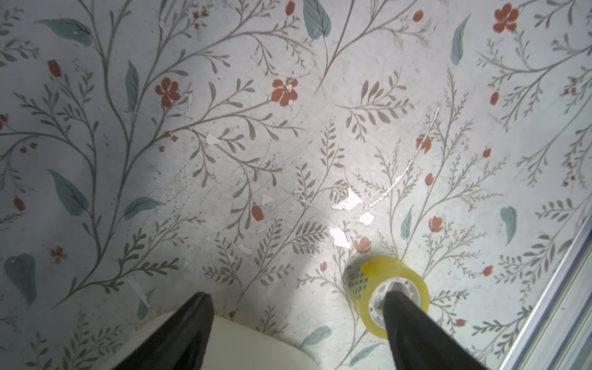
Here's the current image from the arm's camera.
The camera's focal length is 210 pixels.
Query: What's the z-distance of the tape roll at (379, 275) from the camera (m)? Leave out the unit.
Result: 0.136
Query: hmm, the tape roll at (379, 275)... left of my hand or right?
Result: right
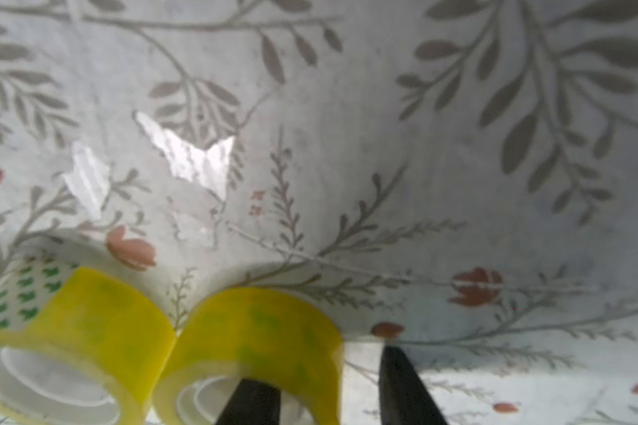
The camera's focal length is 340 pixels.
Query: What's the z-distance of the tape roll at (258, 335) from the camera (m)? Leave out the unit.
Result: 0.079
Query: hmm, the tape roll at (258, 335)... left of my hand or right?
Result: left
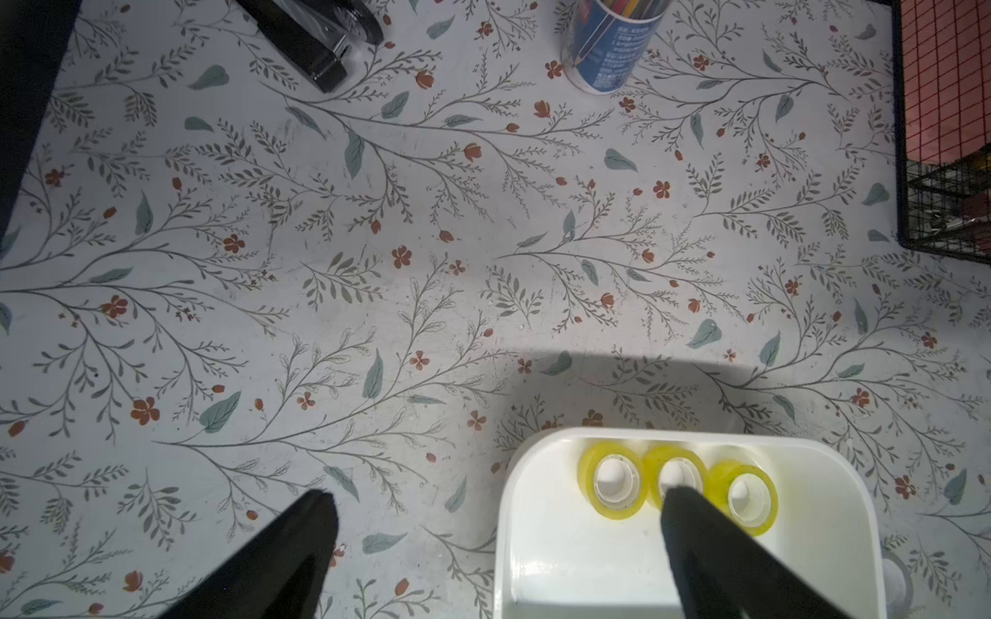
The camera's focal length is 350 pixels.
Query: What's the z-distance of the black stapler at (311, 29) from the camera (m)? Leave out the unit.
Result: 0.275
Query: hmm, the black stapler at (311, 29)... left of my hand or right?
Result: left
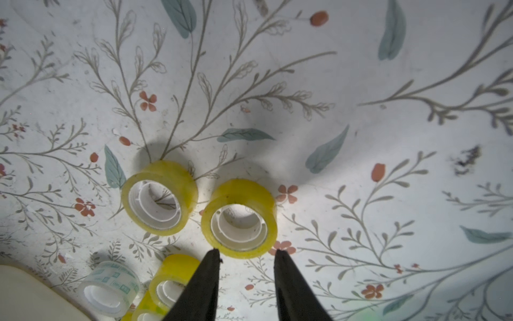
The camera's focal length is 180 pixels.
Query: What's the z-distance of the tape roll at (239, 228) from the camera (m)? Leave out the unit.
Result: 0.134
